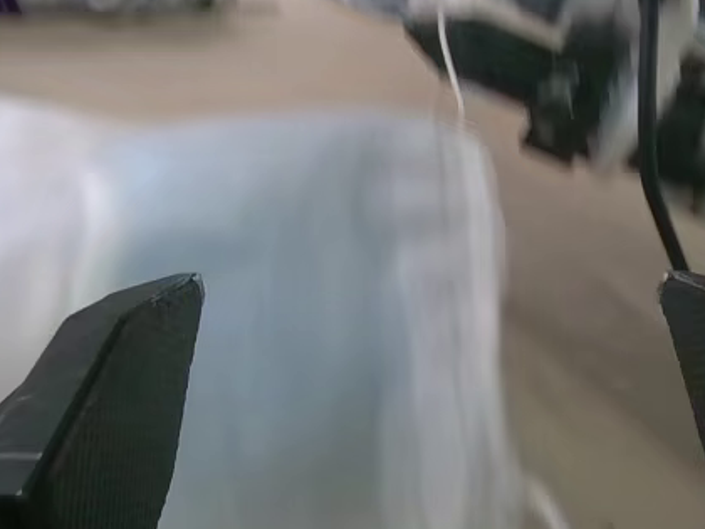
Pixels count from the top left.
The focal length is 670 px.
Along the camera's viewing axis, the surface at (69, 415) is 6.3 centimetres out.
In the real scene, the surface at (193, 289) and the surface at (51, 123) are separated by 21.8 centimetres, point to point.
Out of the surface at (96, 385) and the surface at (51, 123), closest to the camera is the surface at (96, 385).
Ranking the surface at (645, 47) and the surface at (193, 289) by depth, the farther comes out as the surface at (645, 47).
